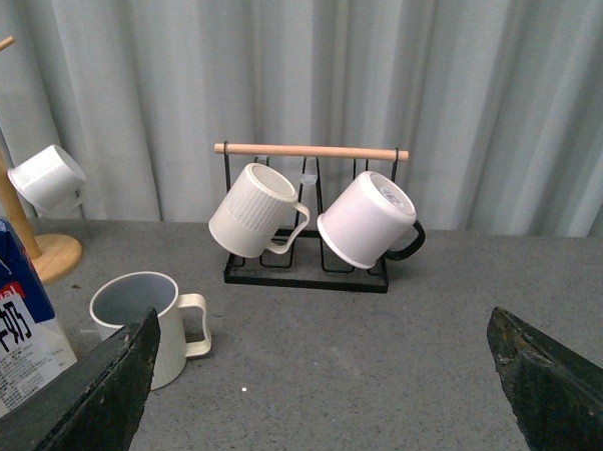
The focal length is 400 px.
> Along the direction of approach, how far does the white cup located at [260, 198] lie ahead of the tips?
0.348 m.
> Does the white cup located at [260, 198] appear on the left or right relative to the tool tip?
Left.
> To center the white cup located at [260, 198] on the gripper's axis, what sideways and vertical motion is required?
Left by 0.035 m; down by 0.136 m.
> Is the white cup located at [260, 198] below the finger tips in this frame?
No.
